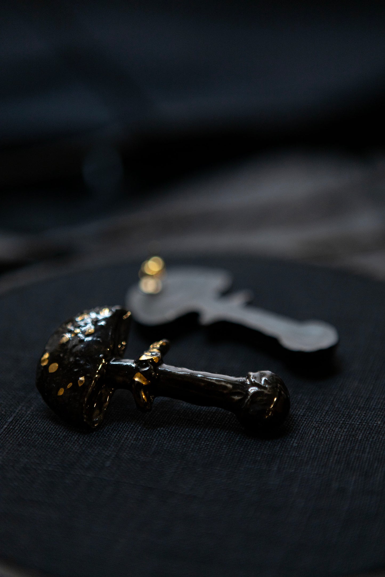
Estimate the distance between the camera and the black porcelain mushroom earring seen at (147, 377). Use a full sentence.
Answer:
The camera is separated from the black porcelain mushroom earring seen at (147, 377) by 0.144 m.
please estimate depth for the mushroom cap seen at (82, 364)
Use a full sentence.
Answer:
The distance between the camera and the mushroom cap seen at (82, 364) comes out to 0.145 m.
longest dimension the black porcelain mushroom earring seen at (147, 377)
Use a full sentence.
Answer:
In the real world, the longest dimension of the black porcelain mushroom earring seen at (147, 377) is about 0.046 m.
